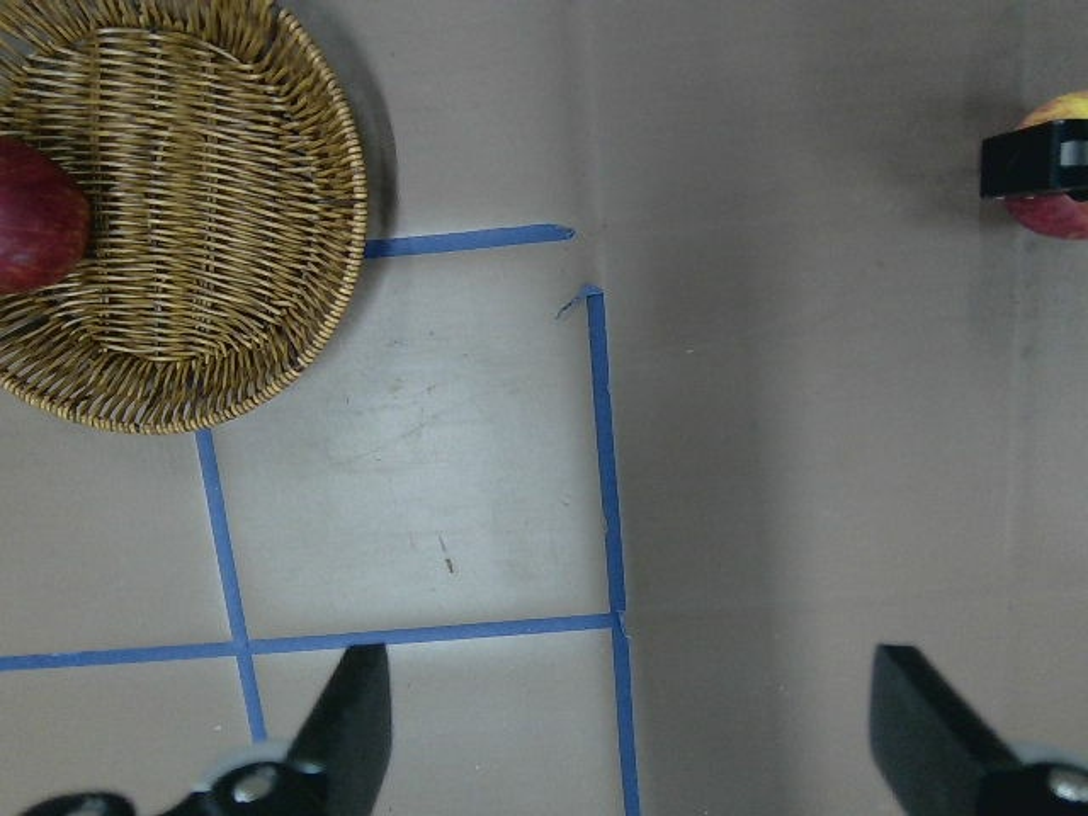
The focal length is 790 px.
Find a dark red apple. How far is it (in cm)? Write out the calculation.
Pixel: (43, 204)
Edge pixels: (45, 157), (45, 284)
Span in pixels = 284 - 157 = 127 px
Physical span ≈ 6.4 cm
Distance = focal length * physical span / span in pixels = 790 * 6.4 / 127 = 39.8 cm
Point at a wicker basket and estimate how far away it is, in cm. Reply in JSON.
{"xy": [198, 119], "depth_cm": 42.8}
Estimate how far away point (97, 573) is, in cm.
49.9
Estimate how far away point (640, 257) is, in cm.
44.6
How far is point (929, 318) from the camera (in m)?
0.452
